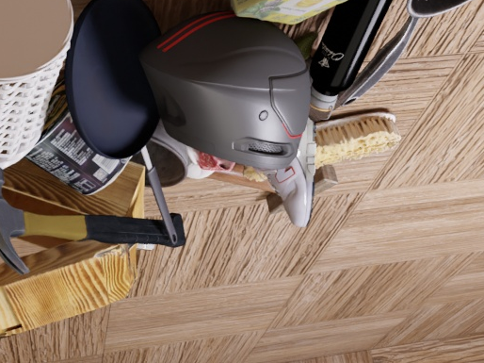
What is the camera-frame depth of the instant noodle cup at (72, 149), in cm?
109.6
